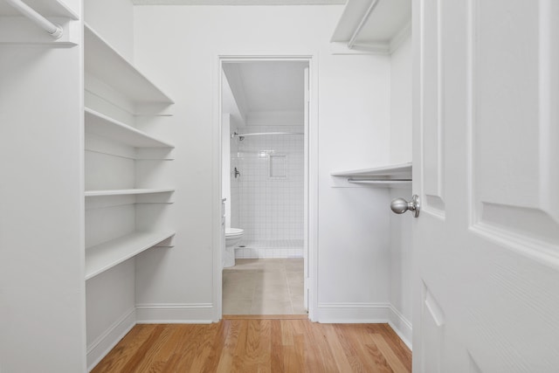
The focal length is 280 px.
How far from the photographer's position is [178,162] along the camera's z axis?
82.3 inches

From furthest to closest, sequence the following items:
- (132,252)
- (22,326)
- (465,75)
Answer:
(132,252) → (22,326) → (465,75)

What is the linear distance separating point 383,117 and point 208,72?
135 centimetres

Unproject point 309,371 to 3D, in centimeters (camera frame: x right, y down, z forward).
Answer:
(16, 101, 153)

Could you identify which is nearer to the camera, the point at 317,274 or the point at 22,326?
the point at 22,326

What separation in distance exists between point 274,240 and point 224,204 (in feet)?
4.42

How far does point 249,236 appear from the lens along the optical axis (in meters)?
4.64

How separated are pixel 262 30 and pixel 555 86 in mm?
2145

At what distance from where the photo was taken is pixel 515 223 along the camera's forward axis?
0.33 meters

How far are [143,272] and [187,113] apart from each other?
4.02 ft

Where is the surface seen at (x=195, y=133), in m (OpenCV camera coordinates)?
(-0.63, -0.40, 2.10)

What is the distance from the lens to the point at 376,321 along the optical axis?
2090mm

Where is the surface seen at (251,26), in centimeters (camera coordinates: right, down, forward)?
(-21, -119, 209)

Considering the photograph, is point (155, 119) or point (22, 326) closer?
point (22, 326)

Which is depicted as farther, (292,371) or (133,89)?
(133,89)

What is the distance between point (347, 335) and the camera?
1916mm

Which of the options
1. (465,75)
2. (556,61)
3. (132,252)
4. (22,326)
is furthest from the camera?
(132,252)

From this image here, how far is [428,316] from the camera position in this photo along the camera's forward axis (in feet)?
2.01

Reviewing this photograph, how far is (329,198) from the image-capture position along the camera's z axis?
6.95 ft

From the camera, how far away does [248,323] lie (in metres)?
2.04

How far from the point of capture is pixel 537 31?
0.29 meters

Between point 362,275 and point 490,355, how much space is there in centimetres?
184

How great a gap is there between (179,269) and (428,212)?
1.91 meters
